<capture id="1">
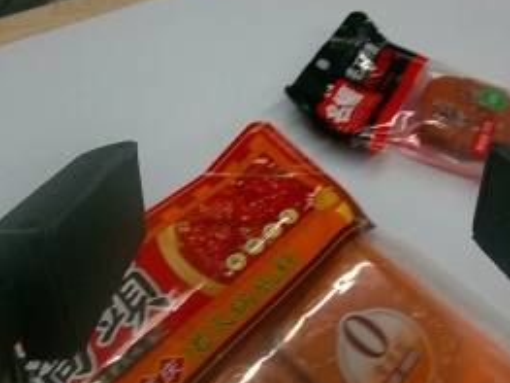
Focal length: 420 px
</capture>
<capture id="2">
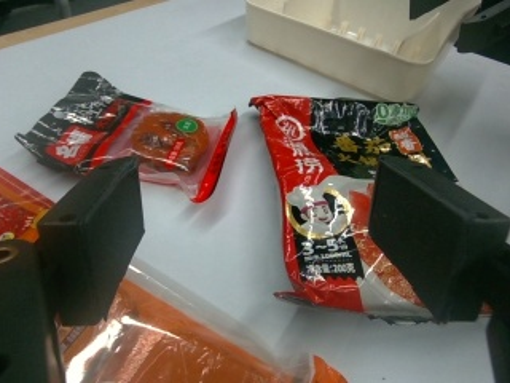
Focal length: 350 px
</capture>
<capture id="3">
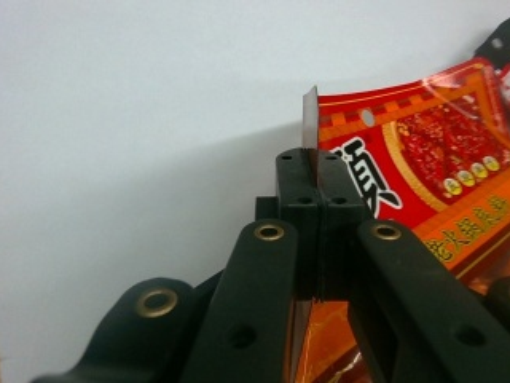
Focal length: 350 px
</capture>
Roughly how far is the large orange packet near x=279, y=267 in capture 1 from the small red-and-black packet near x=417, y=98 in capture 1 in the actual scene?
13.9 cm
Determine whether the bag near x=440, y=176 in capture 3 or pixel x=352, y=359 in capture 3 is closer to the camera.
pixel x=352, y=359 in capture 3
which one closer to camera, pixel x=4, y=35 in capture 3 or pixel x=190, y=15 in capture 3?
pixel x=4, y=35 in capture 3
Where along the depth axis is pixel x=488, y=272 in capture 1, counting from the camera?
19.5 cm
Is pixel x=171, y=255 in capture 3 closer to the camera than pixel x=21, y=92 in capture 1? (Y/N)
Y
